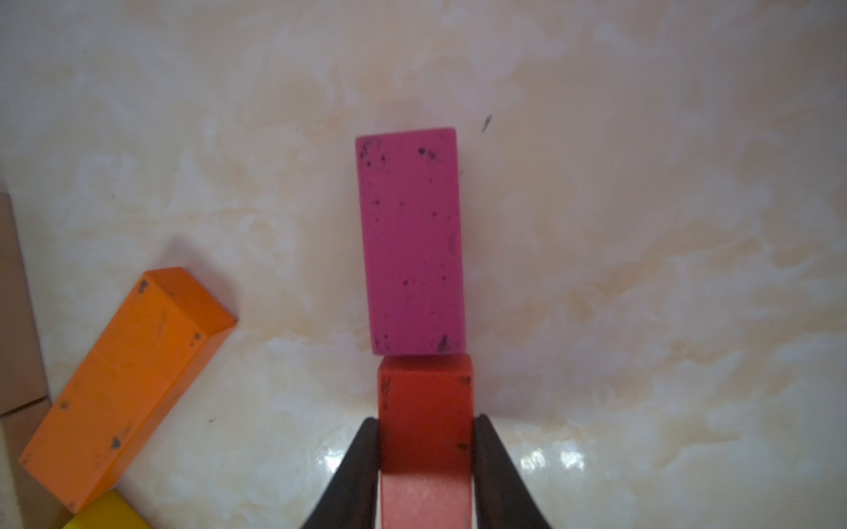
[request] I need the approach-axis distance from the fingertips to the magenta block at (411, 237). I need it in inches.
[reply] 0.7
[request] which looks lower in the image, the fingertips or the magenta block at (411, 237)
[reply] the fingertips
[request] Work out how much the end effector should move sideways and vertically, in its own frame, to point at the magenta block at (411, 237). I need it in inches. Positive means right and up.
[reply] -0.1, 2.2
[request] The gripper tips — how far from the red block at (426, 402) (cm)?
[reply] 1.7
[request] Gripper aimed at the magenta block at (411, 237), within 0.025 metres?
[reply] no
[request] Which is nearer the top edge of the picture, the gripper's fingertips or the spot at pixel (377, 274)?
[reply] the spot at pixel (377, 274)
